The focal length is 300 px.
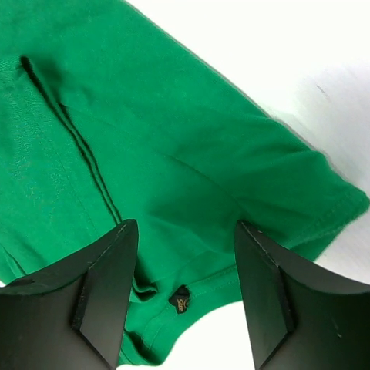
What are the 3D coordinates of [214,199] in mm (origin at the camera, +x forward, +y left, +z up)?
(157, -15, -7)

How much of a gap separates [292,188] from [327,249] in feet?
0.15

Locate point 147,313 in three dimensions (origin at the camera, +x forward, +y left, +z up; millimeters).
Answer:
(222, 27, -94)

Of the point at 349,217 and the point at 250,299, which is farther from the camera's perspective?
the point at 349,217

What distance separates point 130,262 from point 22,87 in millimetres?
94

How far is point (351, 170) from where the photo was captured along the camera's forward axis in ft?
0.44

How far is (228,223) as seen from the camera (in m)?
0.16

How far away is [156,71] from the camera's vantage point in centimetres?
13.5

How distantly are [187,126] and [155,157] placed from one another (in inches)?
0.93

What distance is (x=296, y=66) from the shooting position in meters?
0.12

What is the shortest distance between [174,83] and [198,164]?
0.04 m

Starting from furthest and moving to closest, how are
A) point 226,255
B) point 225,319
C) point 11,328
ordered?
point 225,319 > point 226,255 > point 11,328

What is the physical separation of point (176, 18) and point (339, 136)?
8.5cm

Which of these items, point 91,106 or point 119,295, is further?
point 91,106

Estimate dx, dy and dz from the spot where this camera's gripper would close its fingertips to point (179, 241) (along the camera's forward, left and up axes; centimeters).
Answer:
(3.0, 0.3, -1.3)

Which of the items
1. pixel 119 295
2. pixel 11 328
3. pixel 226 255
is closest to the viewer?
pixel 11 328

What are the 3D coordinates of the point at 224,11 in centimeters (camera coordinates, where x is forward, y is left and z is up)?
(11.8, -1.5, 6.8)

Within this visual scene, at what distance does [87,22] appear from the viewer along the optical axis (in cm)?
13.3

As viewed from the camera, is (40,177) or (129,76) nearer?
(129,76)

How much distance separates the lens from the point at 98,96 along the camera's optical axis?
0.478 ft

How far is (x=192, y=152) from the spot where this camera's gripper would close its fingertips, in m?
0.04

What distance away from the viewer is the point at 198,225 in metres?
0.17

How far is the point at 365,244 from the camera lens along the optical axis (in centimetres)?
15.1

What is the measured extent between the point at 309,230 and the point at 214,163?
0.178 feet

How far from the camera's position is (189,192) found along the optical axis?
158 mm

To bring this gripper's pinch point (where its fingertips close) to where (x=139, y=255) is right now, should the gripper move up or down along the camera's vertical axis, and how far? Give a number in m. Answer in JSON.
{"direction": "down", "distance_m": 0.024}

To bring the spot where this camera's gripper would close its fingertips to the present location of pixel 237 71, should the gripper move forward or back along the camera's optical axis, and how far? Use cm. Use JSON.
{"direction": "back", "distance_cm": 2.2}
